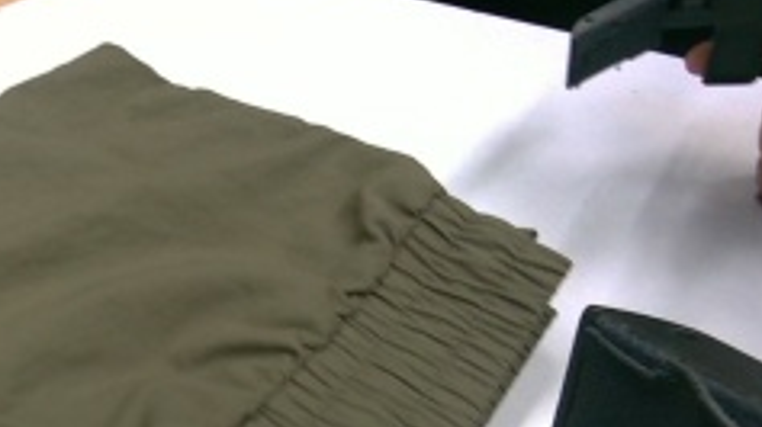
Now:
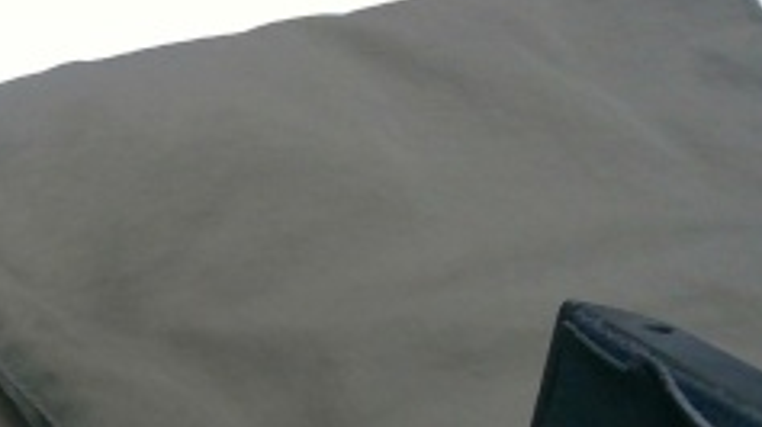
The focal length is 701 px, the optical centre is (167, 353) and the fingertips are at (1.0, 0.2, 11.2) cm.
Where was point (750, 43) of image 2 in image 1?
[152, 95]
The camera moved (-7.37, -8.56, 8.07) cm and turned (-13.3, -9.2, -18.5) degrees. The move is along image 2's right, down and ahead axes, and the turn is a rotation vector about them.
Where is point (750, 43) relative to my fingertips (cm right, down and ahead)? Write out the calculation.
Same point in image 1: (152, 95)
Lens distortion: small
With the camera's turn undone = (152, 95) rotated by (13.3, 9.2, 18.5) degrees = (393, -86)
Shift in x = 393 - 750 = -357 px
Pixels from centre = 393 - 167 = 226 px
Depth = (focal length × move right - pixels from centre × move ahead) / shift = (701 × (-7.37) - 226 × 8.07) / (-357) = (-5166.37 - 1823.82) / (-357) = -6990.19 / (-357) = 19.6 cm
Right of the camera ≈ 16.5 cm
Down from the camera ≈ -8.8 cm
Offset = (right, down, depth) - fingertips = (16.5, -8.8, 19.6) - (1.0, 0.2, 11.2) = (15.5, -9.0, 8.4) cm
Would closing now pinch that exact spot? no
